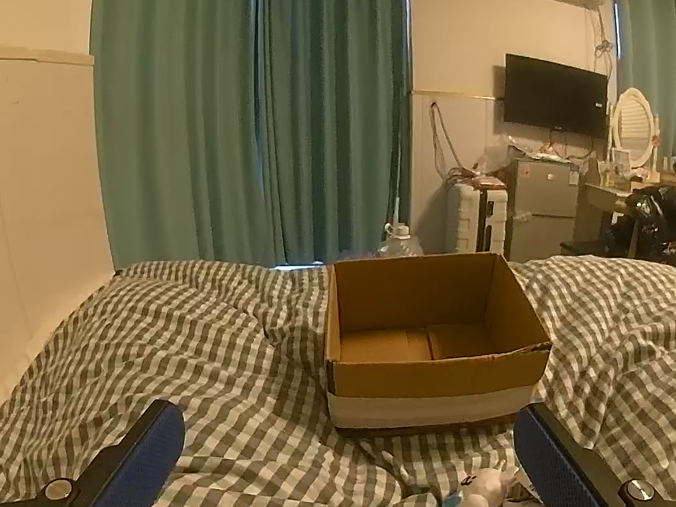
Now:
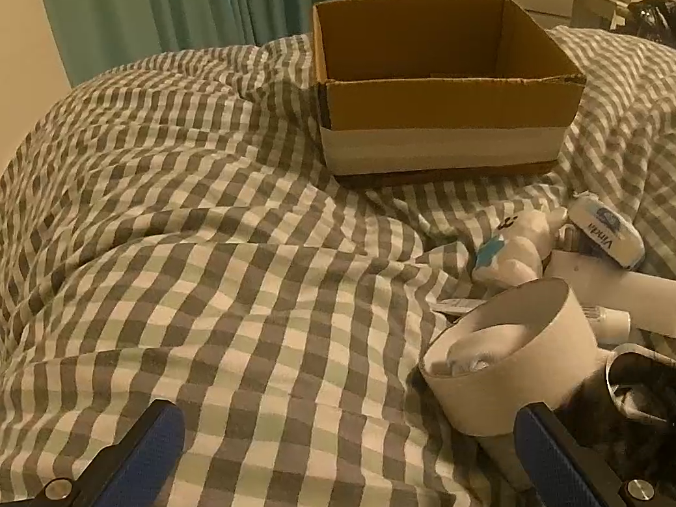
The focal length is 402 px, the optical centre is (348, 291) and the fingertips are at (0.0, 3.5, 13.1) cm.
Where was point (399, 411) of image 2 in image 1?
out of view
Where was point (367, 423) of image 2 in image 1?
out of view
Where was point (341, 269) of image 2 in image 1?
out of view
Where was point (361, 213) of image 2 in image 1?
[354, 462]
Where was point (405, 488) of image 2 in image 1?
out of view
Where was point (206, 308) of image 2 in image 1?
out of view
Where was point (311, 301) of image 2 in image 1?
out of view
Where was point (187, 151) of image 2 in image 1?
[218, 398]
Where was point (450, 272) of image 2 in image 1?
out of view
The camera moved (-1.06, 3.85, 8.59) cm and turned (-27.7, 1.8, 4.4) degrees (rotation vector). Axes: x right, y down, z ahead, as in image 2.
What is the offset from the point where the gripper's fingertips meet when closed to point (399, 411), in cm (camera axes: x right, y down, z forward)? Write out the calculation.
Same point in image 1: out of view, so can't triangulate
Estimated depth ≈ 15.8 cm
Right of the camera ≈ 2.1 cm
Down from the camera ≈ 4.9 cm
Offset = (right, down, depth) - fingertips = (2.1, 4.9, 15.8) - (0.0, 3.5, 13.1) = (2.1, 1.4, 2.7) cm
Between the fingers? no
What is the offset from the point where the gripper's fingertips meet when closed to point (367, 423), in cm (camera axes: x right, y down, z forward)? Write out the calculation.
Same point in image 1: out of view, so can't triangulate
Estimated depth ≈ 13.9 cm
Right of the camera = (x - centre x) * depth / focal length = (367 - 348) * 13.9 / 402 = 0.7 cm
Down from the camera = (y - centre y) * depth / focal length = (423 - 291) * 13.9 / 402 = 4.6 cm
Offset = (right, down, depth) - fingertips = (0.7, 4.6, 13.9) - (0.0, 3.5, 13.1) = (0.7, 1.1, 0.8) cm
Between the fingers? maybe
